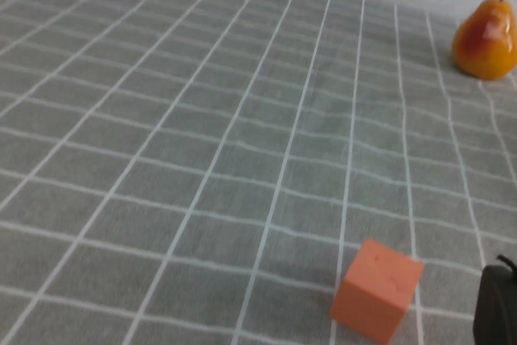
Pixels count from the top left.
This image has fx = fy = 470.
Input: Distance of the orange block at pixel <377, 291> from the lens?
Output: 24.1 centimeters
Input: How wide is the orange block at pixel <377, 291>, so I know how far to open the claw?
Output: 3.5 centimeters
